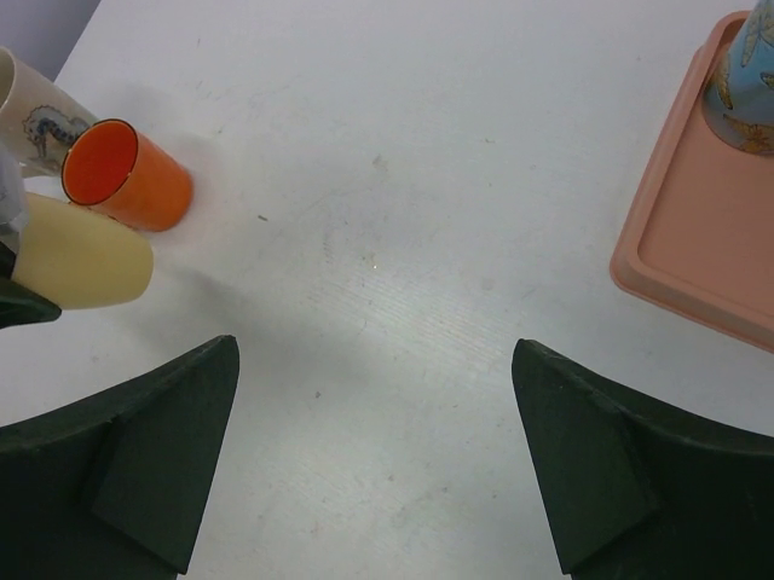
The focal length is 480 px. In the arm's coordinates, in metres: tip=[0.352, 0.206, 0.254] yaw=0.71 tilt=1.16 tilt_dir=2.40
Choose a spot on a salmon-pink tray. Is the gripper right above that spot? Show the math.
Salmon-pink tray: pixel (677, 255)
Where the gripper would land: (467, 393)
Error right in the image ≈ 0.162 m
Error up in the image ≈ 0.096 m
Image right, in the arm's axes = (cos(yaw), sin(yaw)) = (cos(0.71), sin(0.71)) = (0.758, 0.652)
Image up, in the arm's axes = (-sin(yaw), cos(yaw)) = (-0.652, 0.758)
Move = error right × image right + error up × image up = 0.162 × (0.758, 0.652) + 0.096 × (-0.652, 0.758) = (0.060, 0.178) m
New position = tip + move = (0.352, 0.206) + (0.060, 0.178) = (0.412, 0.384) m
Length of the move = √(0.060² + 0.178²) = 0.188 m
Lined up (within 0.02 m)? 0.188 ≥ 0.02, so no
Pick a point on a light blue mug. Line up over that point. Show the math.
Light blue mug: pixel (750, 73)
Where the gripper would land: (467, 393)
Error right in the image ≈ 0.197 m
Error up in the image ≈ 0.189 m
Image right, in the arm's axes = (cos(yaw), sin(yaw)) = (cos(0.71), sin(0.71)) = (0.758, 0.652)
Image up, in the arm's axes = (-sin(yaw), cos(yaw)) = (-0.652, 0.758)
Move = error right × image right + error up × image up = 0.197 × (0.758, 0.652) + 0.189 × (-0.652, 0.758) = (0.026, 0.272) m
New position = tip + move = (0.352, 0.206) + (0.026, 0.272) = (0.378, 0.478) m
Length of the move = √(0.026² + 0.272²) = 0.273 m
Lined up before moving (within 0.02 m)? 0.273 ≥ 0.02, so no
